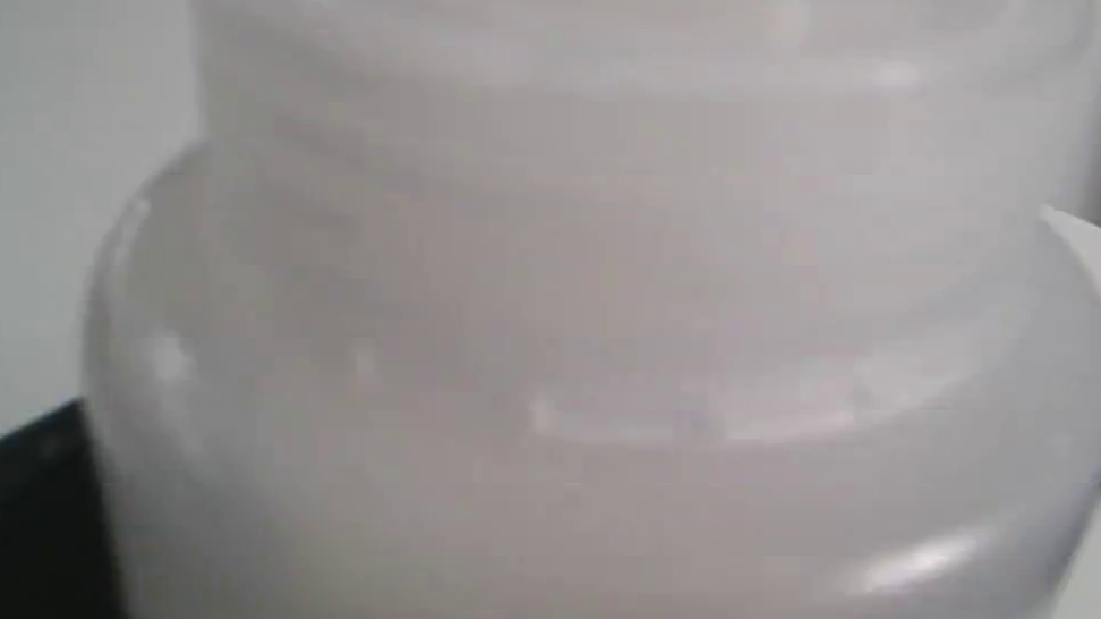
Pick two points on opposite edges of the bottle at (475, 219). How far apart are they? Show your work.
Actual size: about 34.7 cm
Edge pixels: (122, 219), (1040, 219)
Apparent size = 1040 - 122 = 918 px
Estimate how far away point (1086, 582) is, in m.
0.249
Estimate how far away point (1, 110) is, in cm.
36.0
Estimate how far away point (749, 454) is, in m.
0.261
